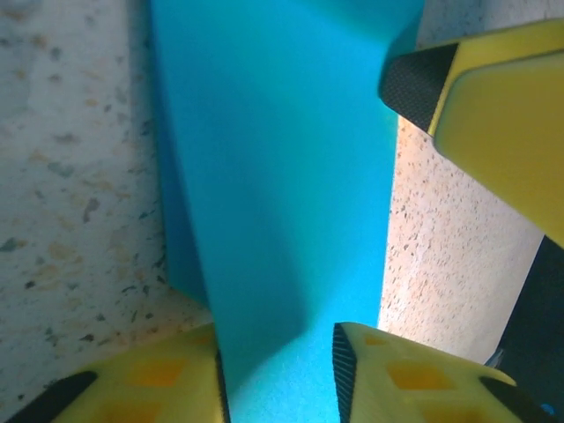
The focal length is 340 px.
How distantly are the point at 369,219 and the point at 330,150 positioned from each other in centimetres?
4.1

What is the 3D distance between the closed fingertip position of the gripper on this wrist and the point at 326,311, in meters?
0.032

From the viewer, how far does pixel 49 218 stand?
0.062 m

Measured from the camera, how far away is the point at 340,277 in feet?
0.411

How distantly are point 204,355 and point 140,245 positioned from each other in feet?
0.090

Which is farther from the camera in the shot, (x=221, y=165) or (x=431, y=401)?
(x=221, y=165)

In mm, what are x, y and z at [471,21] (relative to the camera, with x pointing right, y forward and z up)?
(81, 145, 81)

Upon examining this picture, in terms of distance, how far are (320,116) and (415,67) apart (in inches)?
1.62

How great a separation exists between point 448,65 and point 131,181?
0.101 metres

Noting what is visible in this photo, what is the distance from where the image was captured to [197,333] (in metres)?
0.079

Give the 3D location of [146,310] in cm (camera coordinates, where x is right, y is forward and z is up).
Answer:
(-3.2, 8.2, -2.4)

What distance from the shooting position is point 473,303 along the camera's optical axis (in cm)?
33.1

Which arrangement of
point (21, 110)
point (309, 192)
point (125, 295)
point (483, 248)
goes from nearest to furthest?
point (21, 110) < point (125, 295) < point (309, 192) < point (483, 248)

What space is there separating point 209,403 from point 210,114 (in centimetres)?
5.6

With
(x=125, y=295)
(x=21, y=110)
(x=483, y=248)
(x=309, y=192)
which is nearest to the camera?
(x=21, y=110)

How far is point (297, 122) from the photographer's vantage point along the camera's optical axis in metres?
0.090

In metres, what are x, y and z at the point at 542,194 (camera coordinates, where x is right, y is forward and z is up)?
(0.042, 0.055, 0.003)

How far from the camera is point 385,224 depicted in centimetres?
14.4

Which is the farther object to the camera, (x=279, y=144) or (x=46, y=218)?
(x=279, y=144)

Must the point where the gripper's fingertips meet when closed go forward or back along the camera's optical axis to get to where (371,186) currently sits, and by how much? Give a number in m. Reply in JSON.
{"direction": "forward", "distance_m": 0.033}

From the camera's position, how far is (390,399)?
54mm

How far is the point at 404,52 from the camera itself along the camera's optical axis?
0.116 metres

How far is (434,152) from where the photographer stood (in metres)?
0.162

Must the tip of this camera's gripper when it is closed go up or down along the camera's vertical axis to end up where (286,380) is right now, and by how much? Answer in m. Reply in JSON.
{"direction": "down", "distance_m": 0.021}

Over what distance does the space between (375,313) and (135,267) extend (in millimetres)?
119

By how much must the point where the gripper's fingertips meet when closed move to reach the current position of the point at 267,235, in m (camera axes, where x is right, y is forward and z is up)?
(-0.005, -0.001, 0.028)

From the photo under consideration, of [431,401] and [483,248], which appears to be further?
[483,248]
